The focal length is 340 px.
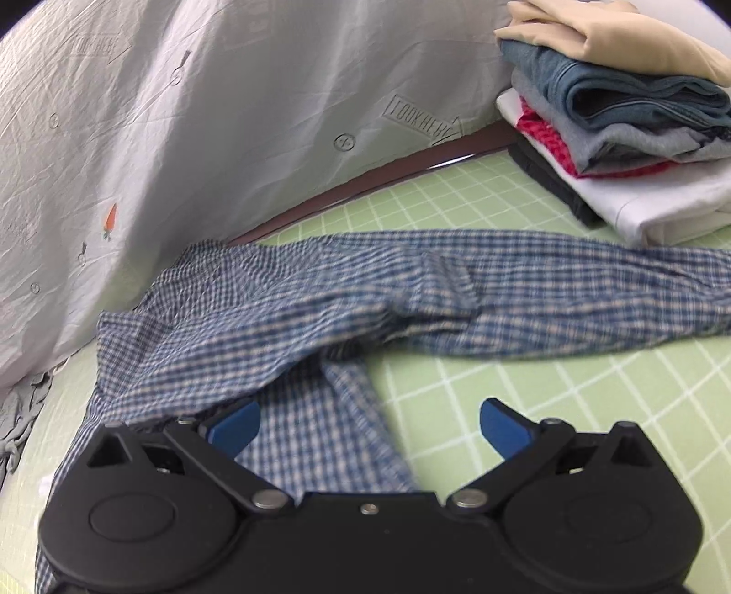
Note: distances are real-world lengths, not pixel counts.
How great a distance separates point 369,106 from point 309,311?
1.108ft

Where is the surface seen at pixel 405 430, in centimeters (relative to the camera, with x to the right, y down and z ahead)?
(2.0, 7.4, 20.9)

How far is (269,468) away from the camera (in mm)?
215

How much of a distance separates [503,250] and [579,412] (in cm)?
17.3

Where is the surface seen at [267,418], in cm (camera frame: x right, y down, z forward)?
(-8.3, 8.1, 24.9)

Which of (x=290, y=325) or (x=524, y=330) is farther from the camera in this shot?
(x=290, y=325)

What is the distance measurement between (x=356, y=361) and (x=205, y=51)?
0.442m

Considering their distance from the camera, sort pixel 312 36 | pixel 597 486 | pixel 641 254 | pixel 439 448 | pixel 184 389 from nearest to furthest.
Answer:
pixel 597 486 → pixel 439 448 → pixel 641 254 → pixel 184 389 → pixel 312 36

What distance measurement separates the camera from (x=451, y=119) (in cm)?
44.9

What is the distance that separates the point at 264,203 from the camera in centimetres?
50.5

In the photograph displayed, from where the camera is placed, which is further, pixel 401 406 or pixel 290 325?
pixel 290 325

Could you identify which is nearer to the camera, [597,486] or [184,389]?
[597,486]

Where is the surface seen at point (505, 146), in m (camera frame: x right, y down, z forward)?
(0.228, -0.291, 0.498)

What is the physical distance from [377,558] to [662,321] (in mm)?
250

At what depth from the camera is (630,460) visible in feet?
0.214

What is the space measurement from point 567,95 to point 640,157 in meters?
0.099

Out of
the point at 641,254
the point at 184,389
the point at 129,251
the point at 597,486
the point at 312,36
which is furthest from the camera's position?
the point at 129,251

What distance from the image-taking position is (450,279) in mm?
255

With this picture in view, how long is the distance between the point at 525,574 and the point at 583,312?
21.6cm

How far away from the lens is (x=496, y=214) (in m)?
0.361

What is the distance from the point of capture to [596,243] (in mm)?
247

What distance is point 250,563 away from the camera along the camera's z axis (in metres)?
0.039

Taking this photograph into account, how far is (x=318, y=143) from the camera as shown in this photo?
0.448 meters
